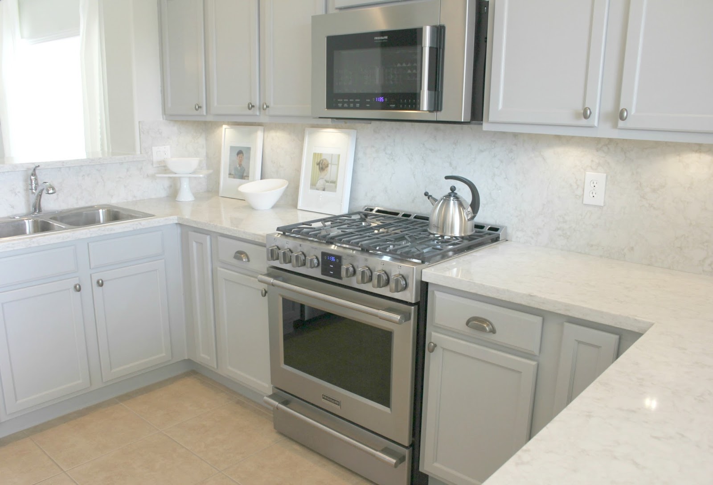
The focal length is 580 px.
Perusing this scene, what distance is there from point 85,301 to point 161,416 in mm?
690

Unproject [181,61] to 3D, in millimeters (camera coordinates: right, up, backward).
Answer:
(-1042, 1076, -3439)

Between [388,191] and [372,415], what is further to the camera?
[388,191]

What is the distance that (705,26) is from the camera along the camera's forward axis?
1.70m

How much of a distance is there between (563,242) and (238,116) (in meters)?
1.85

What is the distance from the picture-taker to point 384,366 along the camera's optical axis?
2.22 m

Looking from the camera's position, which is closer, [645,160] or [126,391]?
[645,160]

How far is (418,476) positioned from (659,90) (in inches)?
64.3

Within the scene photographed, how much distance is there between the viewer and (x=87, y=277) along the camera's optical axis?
9.27ft

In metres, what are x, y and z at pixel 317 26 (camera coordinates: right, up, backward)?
(-0.18, 0.97, -2.59)

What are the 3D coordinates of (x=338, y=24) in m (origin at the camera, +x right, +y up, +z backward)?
(-0.08, 0.95, -2.50)

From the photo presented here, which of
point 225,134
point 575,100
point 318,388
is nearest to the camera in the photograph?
point 575,100

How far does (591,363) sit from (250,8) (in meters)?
2.37

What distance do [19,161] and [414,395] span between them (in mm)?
2334

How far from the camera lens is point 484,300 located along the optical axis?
1966 mm

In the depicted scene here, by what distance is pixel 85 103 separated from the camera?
380 centimetres

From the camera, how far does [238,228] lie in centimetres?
279

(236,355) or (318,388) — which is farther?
(236,355)

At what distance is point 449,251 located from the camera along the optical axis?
2.24 m

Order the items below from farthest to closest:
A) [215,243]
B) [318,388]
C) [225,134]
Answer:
[225,134] > [215,243] > [318,388]

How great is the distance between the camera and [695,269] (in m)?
2.10

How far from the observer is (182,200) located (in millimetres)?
3559

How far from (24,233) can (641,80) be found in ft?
9.59
